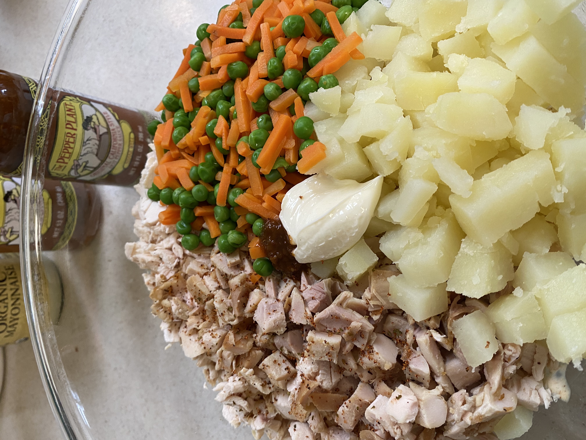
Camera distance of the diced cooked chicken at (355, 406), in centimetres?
~19.5 cm
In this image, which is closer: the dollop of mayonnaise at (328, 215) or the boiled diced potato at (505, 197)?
the boiled diced potato
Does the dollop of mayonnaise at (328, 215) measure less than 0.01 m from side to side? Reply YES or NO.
NO
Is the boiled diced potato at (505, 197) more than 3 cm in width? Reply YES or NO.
NO
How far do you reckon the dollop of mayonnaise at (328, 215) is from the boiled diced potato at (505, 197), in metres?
~0.061 m
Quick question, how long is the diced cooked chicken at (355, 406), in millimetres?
~19 mm
